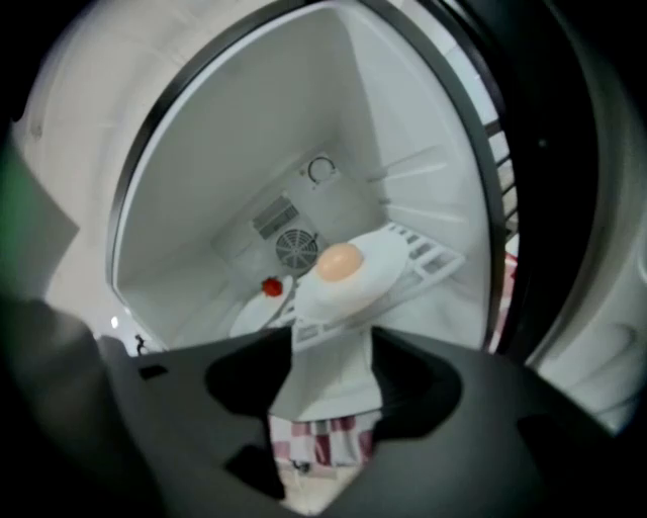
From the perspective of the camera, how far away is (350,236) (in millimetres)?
280

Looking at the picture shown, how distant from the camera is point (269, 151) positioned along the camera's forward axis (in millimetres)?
154

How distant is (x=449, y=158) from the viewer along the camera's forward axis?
0.204 feet

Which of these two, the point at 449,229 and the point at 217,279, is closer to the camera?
the point at 449,229

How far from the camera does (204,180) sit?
0.387 feet

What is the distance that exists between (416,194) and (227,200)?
242 mm

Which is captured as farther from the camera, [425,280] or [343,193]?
[343,193]

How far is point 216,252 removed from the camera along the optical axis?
29.9 cm

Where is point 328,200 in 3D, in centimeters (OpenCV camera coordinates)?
(0.3, -9.6, 25.6)

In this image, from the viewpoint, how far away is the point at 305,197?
0.26 metres

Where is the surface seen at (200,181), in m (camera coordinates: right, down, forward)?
(-0.122, -0.073, 0.114)

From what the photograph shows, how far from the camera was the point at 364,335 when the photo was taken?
1.068ft

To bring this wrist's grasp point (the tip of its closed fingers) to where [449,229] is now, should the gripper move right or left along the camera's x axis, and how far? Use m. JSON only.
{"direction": "right", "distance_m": 0.105}

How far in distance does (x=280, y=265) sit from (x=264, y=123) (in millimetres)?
245

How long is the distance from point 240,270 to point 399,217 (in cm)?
32.9

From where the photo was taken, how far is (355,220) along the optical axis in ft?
0.88

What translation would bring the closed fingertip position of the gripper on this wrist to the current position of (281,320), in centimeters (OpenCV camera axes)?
(-5.2, 3.1, 8.0)

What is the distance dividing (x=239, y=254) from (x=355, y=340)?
328 millimetres

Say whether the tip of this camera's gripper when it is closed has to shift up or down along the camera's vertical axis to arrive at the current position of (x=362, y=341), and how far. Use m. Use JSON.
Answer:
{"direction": "down", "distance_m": 0.141}

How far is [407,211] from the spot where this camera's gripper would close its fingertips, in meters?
0.15

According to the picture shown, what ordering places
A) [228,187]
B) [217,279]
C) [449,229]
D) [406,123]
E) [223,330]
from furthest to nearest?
[217,279] → [223,330] → [228,187] → [449,229] → [406,123]

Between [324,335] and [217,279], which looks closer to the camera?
[324,335]

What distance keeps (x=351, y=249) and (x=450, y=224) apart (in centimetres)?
9.8

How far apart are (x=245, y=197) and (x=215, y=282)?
18.1 cm

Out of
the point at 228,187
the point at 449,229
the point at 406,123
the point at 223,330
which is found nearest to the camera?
the point at 406,123

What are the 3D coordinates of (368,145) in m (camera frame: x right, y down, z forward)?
(0.044, -0.115, 0.134)

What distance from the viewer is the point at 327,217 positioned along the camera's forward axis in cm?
26.7
